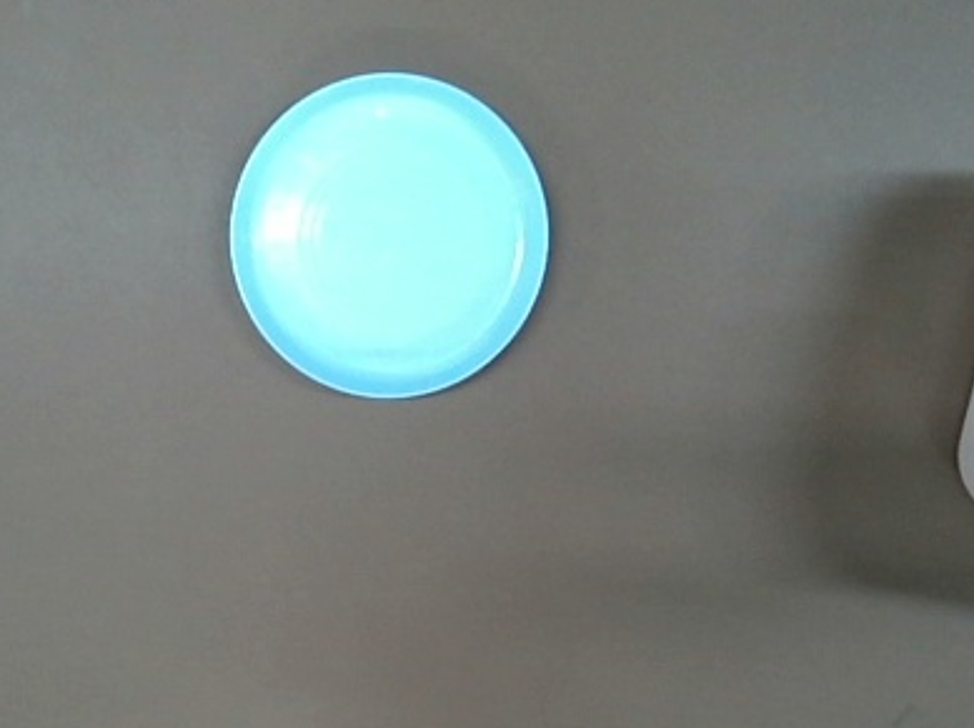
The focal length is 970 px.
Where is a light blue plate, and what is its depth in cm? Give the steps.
Location: (386, 223)
Endpoints: (389, 73), (389, 396)
Size in the image = 396 - 73 = 323 px
Actual size ≈ 18.5 cm
Distance from the camera = focal length × actual size / size in the image = 970 × 18.5 / 323 = 55.6 cm
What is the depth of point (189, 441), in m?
0.61
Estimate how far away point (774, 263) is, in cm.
57.9
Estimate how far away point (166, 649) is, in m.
0.63
